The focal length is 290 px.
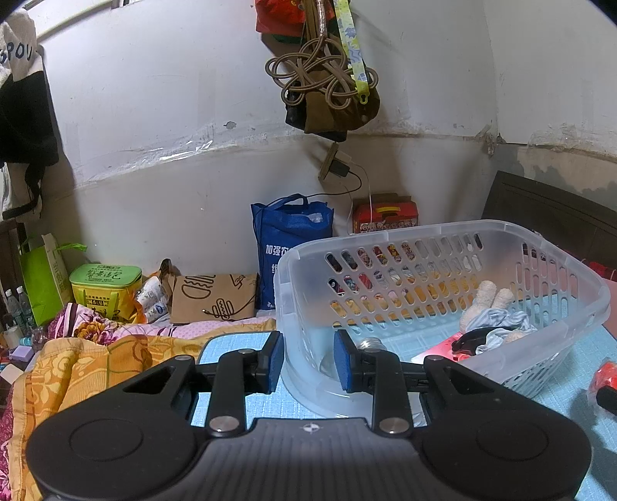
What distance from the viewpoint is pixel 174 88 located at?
2.384 feet

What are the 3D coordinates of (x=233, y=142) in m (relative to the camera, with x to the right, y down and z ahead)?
(-0.244, -0.434, 0.856)

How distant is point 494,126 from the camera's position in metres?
1.014

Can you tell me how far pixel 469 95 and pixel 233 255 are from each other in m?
1.221

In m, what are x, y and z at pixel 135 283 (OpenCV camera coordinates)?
(-0.596, 0.036, 0.865)

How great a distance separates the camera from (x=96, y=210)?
32.07 inches

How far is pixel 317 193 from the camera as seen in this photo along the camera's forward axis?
0.995 m

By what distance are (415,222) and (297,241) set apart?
1.673ft

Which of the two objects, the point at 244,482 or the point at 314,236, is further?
the point at 314,236

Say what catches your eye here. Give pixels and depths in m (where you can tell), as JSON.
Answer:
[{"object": "blue mat", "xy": [239, 343]}, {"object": "cream plush toy", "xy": [488, 301]}, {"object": "blue bag", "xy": [289, 239]}, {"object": "clear plastic basket", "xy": [571, 320]}, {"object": "orange blanket", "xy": [77, 370], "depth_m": 0.556}, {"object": "light blue cloth", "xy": [501, 322]}]

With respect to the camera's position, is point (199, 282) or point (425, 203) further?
point (425, 203)

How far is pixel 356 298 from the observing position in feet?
0.970

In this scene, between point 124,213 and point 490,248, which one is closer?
point 490,248

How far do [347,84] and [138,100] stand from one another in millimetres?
683

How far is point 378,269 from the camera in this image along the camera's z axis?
288mm

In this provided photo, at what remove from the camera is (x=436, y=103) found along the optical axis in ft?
3.056

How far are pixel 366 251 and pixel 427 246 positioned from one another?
0.232 feet

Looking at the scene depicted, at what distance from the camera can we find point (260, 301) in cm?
100.5
